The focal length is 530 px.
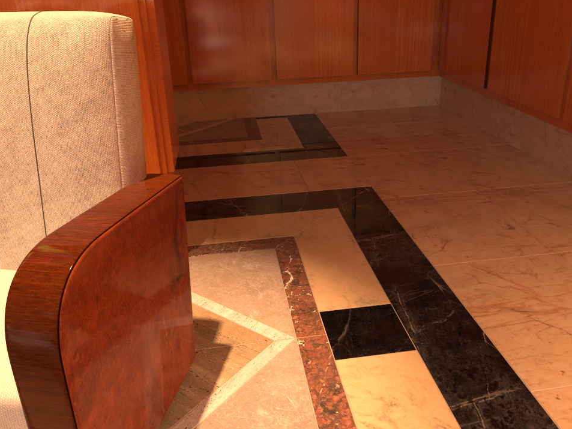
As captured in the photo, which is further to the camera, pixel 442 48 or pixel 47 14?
pixel 442 48

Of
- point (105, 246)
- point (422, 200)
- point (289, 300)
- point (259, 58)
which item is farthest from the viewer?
point (259, 58)

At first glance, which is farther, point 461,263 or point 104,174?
point 461,263

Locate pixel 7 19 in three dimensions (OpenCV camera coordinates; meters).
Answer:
(-0.63, -0.44, 1.19)

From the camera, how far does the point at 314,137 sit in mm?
3568

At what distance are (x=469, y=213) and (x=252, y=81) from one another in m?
2.17

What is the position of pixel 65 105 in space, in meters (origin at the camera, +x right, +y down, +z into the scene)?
(-0.49, -0.24, 1.19)

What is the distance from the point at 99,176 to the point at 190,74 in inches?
112

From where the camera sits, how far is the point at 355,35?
3.95 m

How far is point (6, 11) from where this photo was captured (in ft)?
5.32

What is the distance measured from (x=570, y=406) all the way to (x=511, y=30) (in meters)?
2.38

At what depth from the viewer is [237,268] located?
2.03 metres

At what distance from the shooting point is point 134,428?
1.16 meters

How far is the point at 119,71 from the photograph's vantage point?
1186 mm

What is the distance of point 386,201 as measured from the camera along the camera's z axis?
2.56 meters

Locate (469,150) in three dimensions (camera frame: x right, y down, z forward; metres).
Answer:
(1.12, -0.39, 3.21)

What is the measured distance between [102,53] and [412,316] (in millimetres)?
1194

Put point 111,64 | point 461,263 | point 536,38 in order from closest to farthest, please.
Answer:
point 111,64, point 461,263, point 536,38

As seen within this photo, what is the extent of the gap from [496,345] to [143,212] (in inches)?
42.9

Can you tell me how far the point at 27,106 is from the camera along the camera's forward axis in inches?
47.2

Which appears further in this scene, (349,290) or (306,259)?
(306,259)

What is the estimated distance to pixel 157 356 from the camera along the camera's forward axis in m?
1.25

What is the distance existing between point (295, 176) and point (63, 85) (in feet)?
5.95
